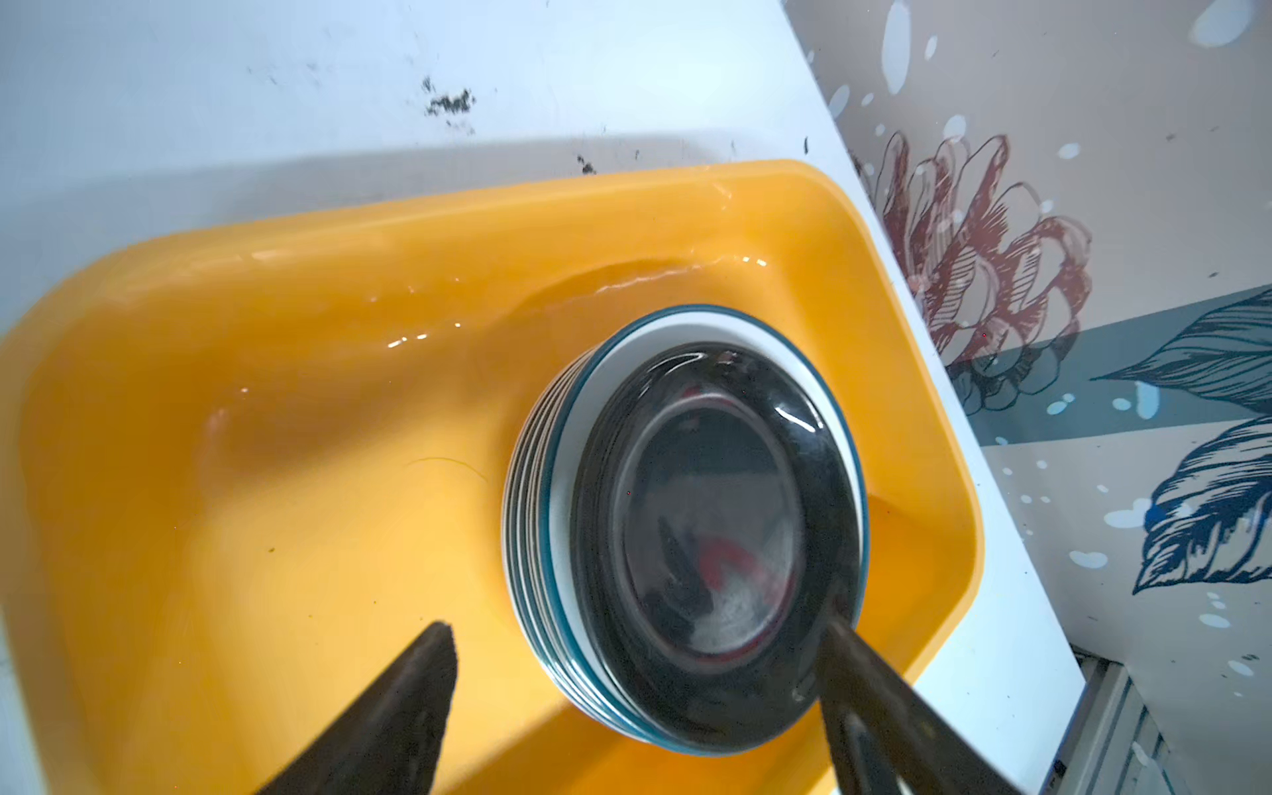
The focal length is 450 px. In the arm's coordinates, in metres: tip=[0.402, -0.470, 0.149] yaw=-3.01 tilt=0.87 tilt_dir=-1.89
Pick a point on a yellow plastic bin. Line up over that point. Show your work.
Yellow plastic bin: pixel (271, 390)
Where the gripper would land: (533, 596)
Offset right in the picture ≈ -0.098 m
Offset up in the picture ≈ 0.073 m
Picture right, in the arm's axes = (cos(yaw), sin(yaw)) = (cos(-3.01), sin(-3.01)) = (-0.991, -0.131)
Picture up, in the arm's axes = (-sin(yaw), cos(yaw)) = (0.131, -0.991)
Move = offset right × picture right + offset up × picture up = -0.098 × (-0.991, -0.131) + 0.073 × (0.131, -0.991) = (0.107, -0.060) m
Target = tip + move = (0.402, -0.470) + (0.107, -0.060) = (0.509, -0.530) m
Distance to move = √(0.107² + (-0.060)²) = 0.123 m
Already lined up (within 0.02 m)? 0.123 ≥ 0.02, so no
